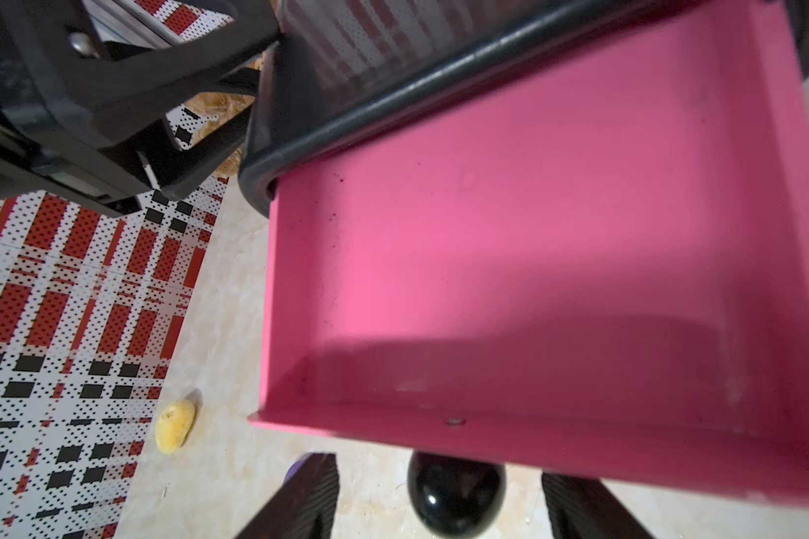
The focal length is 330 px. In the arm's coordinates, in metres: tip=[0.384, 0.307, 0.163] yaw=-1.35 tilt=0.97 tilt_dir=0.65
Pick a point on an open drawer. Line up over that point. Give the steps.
Open drawer: pixel (523, 255)
Spot straight below the gripper: (436, 478)
Gap right in the image ≈ 0.028 m
Gap up in the image ≈ 0.064 m
Image right, in the arm's axes = (cos(yaw), sin(yaw)) = (cos(-1.35), sin(-1.35)) = (0.219, -0.976)
Image up, in the arm's axes = (-sin(yaw), cos(yaw)) = (0.976, 0.219)
Move = gap right × image right + gap up × image up = 0.028 × (0.219, -0.976) + 0.064 × (0.976, 0.219) = (0.069, -0.013) m
New position = tip + move = (0.384, 0.307) + (0.069, -0.013) = (0.453, 0.294) m
Length of the move = √(0.069² + (-0.013)²) = 0.070 m
Lined up before the move (within 0.02 m)? 0.070 ≥ 0.02, so no
